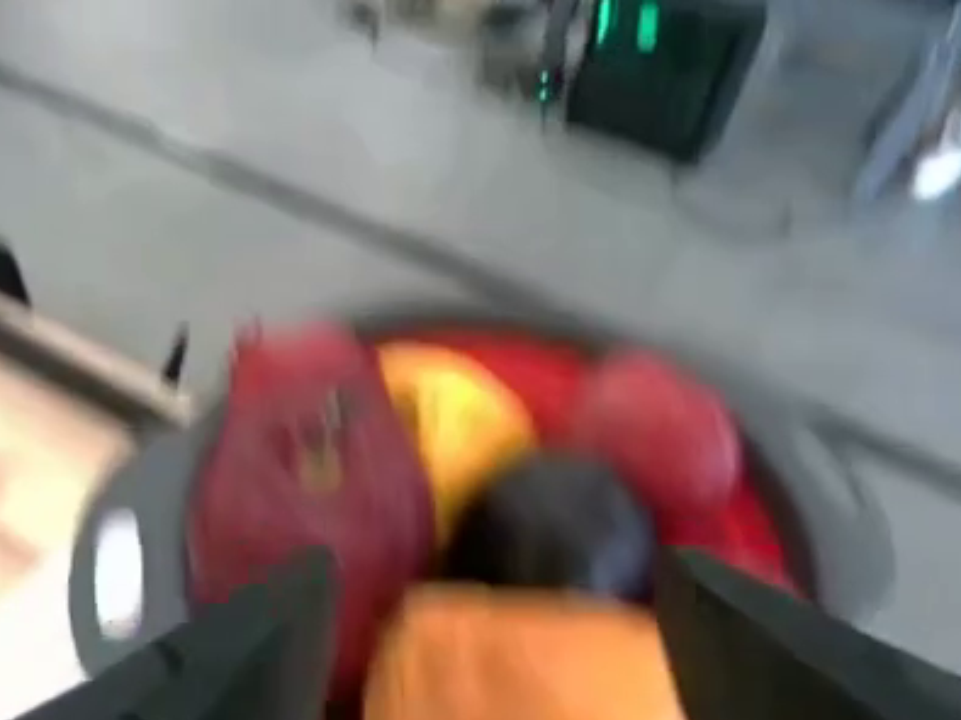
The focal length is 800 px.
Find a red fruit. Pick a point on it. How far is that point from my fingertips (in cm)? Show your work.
Where the fingertips would meet: at (502, 579), depth ≈ 10.9 cm
Red fruit: at (653, 424), depth ≈ 24.1 cm
Forward = object depth − fingertip depth = 24.1 − 10.9 = 13.2 cm
Right of the fingertips ≈ 5.8 cm
Down from the fingertips ≈ -2.4 cm
Distance = √(forward² + right² + down²) = √(13.2² + 5.8² + (-2.4)²) = 14.6 cm
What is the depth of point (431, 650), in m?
0.18
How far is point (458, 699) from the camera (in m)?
0.18
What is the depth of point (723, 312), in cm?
205.1
